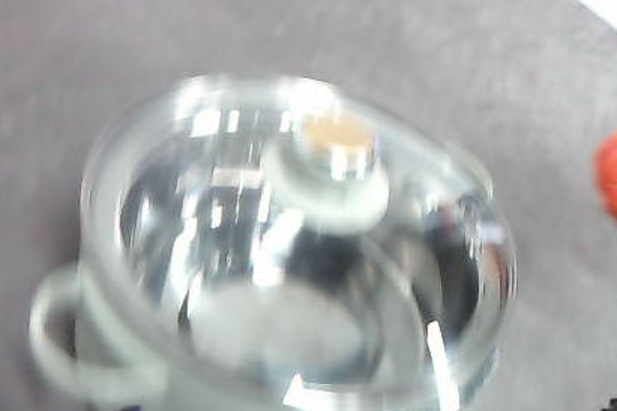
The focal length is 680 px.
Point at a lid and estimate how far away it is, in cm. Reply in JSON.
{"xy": [368, 285], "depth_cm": 50.0}
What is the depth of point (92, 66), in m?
0.647
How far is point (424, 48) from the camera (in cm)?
86.5
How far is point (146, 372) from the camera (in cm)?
31.2
